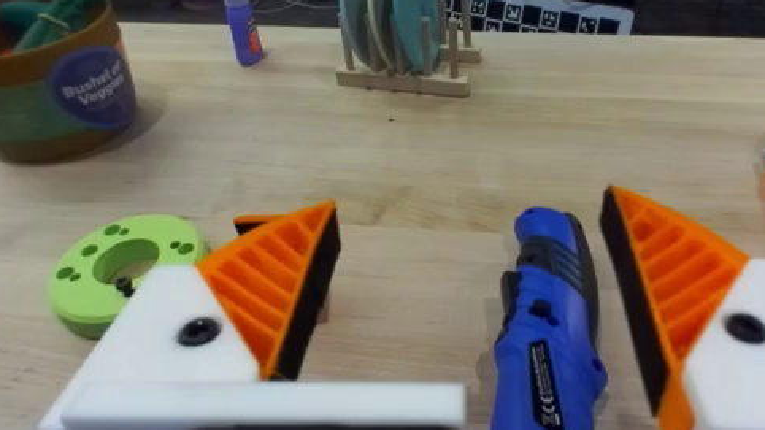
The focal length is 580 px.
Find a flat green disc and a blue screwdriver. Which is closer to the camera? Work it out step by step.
Flat green disc: pixel (118, 267), depth: about 37.4 cm
Blue screwdriver: pixel (545, 324), depth: about 29.5 cm
Depths: 29.5 < 37.4
Answer: blue screwdriver
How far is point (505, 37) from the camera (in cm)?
63.2
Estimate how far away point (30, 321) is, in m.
0.347
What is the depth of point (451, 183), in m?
0.444
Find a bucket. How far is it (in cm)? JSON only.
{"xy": [42, 83], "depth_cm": 42.2}
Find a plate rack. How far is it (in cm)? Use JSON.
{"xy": [402, 83], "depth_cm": 54.1}
